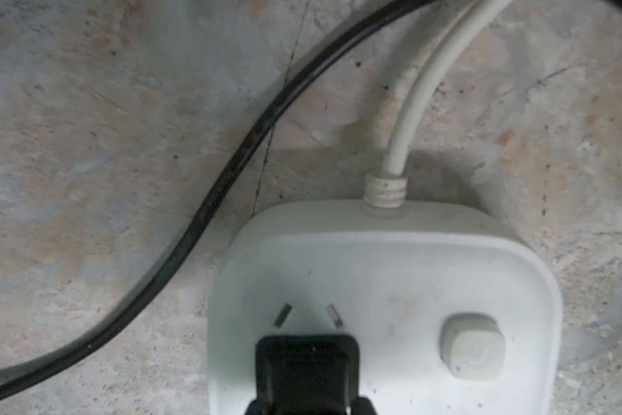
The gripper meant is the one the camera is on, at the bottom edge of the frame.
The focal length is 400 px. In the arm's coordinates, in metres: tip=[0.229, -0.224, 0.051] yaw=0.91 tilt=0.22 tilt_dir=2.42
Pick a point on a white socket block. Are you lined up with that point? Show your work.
White socket block: pixel (424, 266)
Spot straight below the gripper: (309, 411)
Offset right in the picture ≈ 0.030 m
Offset up in the picture ≈ 0.028 m
Picture right, in the arm's axes = (cos(yaw), sin(yaw)) = (cos(0.91), sin(0.91)) = (0.614, 0.790)
Picture up, in the arm's axes = (-sin(yaw), cos(yaw)) = (-0.790, 0.614)
Move = offset right × picture right + offset up × picture up = 0.030 × (0.614, 0.790) + 0.028 × (-0.790, 0.614) = (-0.004, 0.041) m
Goal = tip + move = (0.229, -0.224) + (-0.004, 0.041) = (0.225, -0.183) m
Distance to move = √((-0.004)² + 0.041²) = 0.041 m
Lined up (within 0.02 m)? 0.041 ≥ 0.02, so no
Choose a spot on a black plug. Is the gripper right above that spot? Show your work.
Black plug: pixel (305, 360)
Spot straight below the gripper: (309, 411)
Offset right in the picture ≈ 0.000 m
Offset up in the picture ≈ 0.010 m
Picture right, in the arm's axes = (cos(yaw), sin(yaw)) = (cos(0.91), sin(0.91)) = (0.614, 0.790)
Picture up, in the arm's axes = (-sin(yaw), cos(yaw)) = (-0.790, 0.614)
Move = offset right × picture right + offset up × picture up = 0.000 × (0.614, 0.790) + 0.010 × (-0.790, 0.614) = (-0.008, 0.006) m
Goal = tip + move = (0.229, -0.224) + (-0.008, 0.006) = (0.221, -0.218) m
Distance to move = √((-0.008)² + 0.006²) = 0.010 m
Lined up (within 0.02 m)? 0.010 < 0.02, so yes
